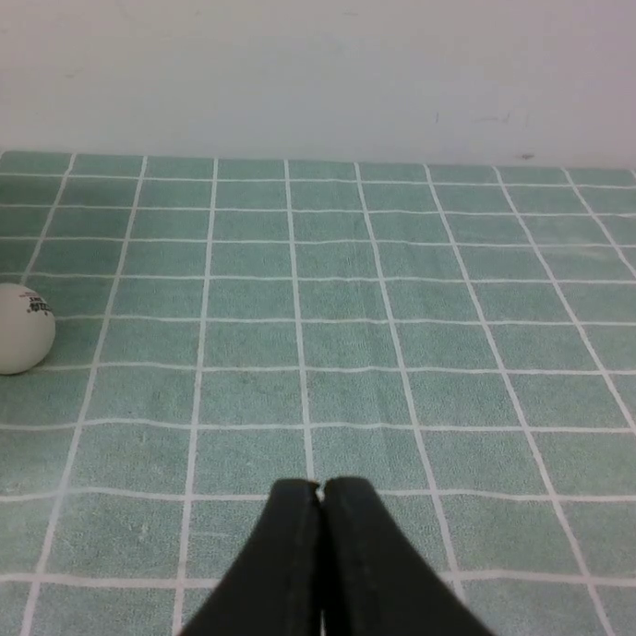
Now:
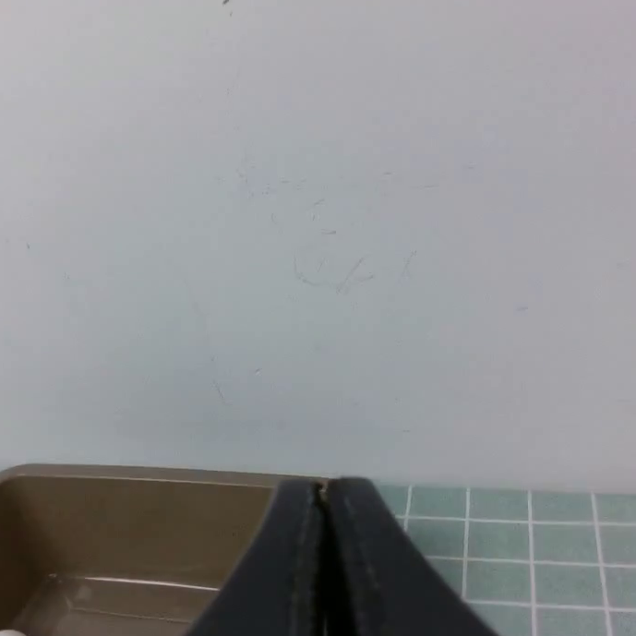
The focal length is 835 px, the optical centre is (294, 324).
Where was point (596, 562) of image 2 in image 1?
[284, 208]
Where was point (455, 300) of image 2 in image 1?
out of view
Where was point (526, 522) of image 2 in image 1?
[210, 180]
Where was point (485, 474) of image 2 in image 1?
[166, 138]
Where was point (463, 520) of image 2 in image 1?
[136, 178]
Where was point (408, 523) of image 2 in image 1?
[67, 181]
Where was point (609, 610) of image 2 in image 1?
[294, 243]
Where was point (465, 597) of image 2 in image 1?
[130, 236]
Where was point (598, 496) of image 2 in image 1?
[292, 161]
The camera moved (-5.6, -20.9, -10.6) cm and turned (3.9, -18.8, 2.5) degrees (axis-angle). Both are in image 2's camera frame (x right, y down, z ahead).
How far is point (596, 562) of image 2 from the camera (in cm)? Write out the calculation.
Same point in image 1: (284, 208)
Lens distortion: small
Without the rotation = (284, 208) rotated by (-3.9, 18.8, -2.5) degrees = (562, 256)
Disparity in y = 256 - 562 = -306 px
Pixels from centre = 256 - 324 = -68 px
Depth = (focal length · move down - pixels from centre · move ahead) / disparity = (835 · (-20.9) - (-68) · (-10.6)) / (-306) = (-17451.5 - 720.8) / (-306) = -18172.3 / (-306) = 59.4 cm
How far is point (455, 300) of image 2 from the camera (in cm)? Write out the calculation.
Same point in image 1: out of view, so can't triangulate
Estimated depth ≈ 59.0 cm
